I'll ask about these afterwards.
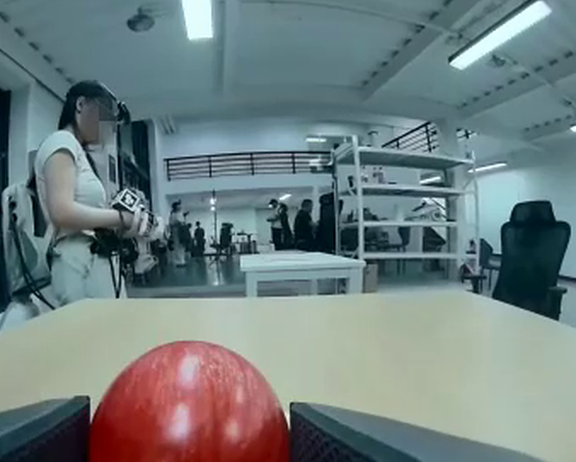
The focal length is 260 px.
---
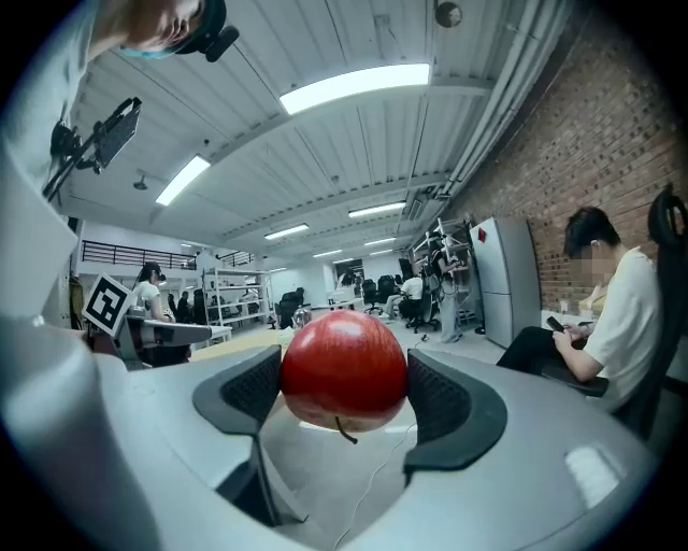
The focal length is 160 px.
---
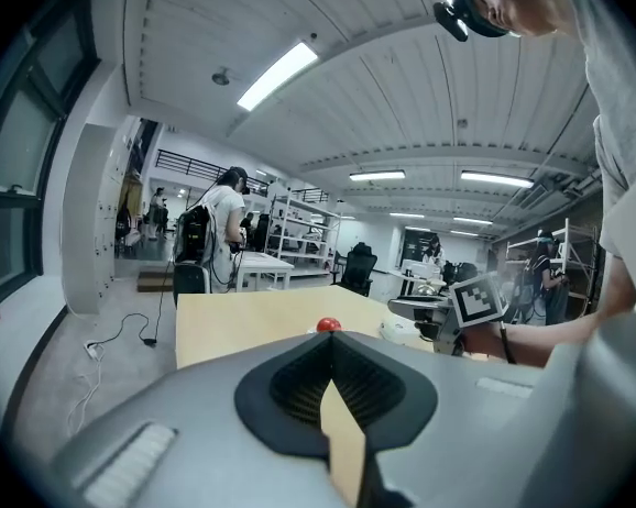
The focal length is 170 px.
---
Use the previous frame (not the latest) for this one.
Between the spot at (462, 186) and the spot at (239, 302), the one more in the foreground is the spot at (462, 186).
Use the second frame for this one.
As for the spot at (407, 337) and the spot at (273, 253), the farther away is the spot at (273, 253).
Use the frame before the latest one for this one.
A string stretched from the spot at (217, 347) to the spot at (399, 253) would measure 17.5 ft.
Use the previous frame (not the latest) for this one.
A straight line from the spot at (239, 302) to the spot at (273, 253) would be 6.6 ft long.
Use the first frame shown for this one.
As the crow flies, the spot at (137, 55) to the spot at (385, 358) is 10.1 ft.
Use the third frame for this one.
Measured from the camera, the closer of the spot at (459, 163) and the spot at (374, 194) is the spot at (459, 163).
